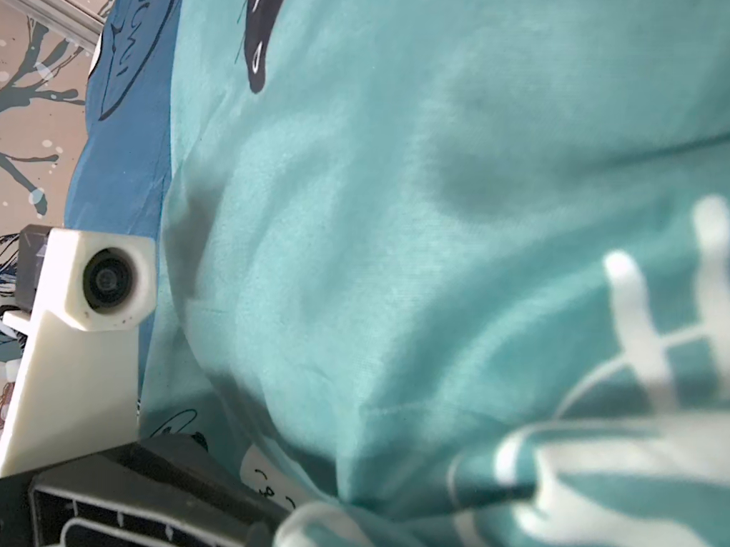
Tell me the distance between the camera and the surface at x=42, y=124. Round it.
In camera coordinates, the surface at x=42, y=124 has a depth of 71 centimetres.
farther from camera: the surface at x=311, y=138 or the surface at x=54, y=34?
Given the surface at x=311, y=138 and the surface at x=54, y=34, the farther one from the lens is the surface at x=54, y=34.
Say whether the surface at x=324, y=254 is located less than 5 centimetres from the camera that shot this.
No.
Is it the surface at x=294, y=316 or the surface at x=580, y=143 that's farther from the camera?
Between the surface at x=294, y=316 and the surface at x=580, y=143, the object deeper in the scene is the surface at x=294, y=316.
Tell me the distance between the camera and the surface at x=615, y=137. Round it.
The z-distance from the camera to the surface at x=615, y=137 is 7 centimetres.
